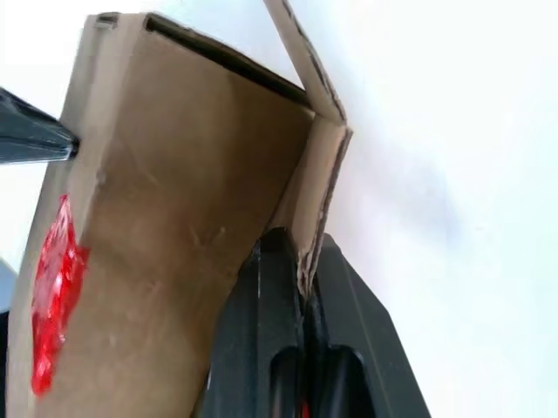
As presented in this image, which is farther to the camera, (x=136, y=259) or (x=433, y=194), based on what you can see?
(x=433, y=194)

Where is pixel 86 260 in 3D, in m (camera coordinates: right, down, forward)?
(-0.046, 0.013, 0.087)

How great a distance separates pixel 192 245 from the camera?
0.094m

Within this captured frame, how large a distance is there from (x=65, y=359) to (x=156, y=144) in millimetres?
66

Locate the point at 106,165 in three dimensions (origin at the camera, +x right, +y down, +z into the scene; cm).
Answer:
(-3.8, -1.1, 8.1)

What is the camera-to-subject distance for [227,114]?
0.281 ft

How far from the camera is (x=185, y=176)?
0.285 ft

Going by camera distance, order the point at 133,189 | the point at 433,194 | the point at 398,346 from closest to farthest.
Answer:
the point at 398,346 → the point at 133,189 → the point at 433,194

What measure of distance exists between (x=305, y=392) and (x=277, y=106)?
0.066 meters

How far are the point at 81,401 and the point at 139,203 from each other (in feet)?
0.204

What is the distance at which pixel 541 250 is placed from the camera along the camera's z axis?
108 mm

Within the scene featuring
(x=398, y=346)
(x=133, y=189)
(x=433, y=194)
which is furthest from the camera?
(x=433, y=194)

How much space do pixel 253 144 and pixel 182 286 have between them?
0.044 meters

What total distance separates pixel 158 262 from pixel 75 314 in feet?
0.086

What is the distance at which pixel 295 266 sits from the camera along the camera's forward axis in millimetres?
74

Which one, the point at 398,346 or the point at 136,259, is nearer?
the point at 398,346

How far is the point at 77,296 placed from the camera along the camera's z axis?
89 millimetres

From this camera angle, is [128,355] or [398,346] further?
[128,355]

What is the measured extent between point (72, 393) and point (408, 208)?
0.124 metres

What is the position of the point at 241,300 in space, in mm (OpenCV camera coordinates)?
(-5, 17, 64)

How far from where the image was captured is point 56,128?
0.121m

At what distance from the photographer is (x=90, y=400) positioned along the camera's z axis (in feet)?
0.324

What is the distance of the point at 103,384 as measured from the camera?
3.90 inches
